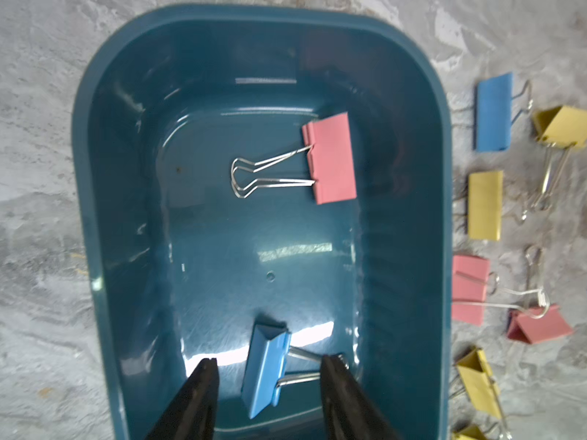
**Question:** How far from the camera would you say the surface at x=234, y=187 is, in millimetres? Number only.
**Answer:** 154

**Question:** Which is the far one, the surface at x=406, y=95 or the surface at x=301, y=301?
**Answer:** surface at x=301, y=301

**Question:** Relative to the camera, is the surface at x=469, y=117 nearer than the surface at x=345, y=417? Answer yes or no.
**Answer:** no

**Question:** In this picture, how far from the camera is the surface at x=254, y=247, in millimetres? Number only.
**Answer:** 161

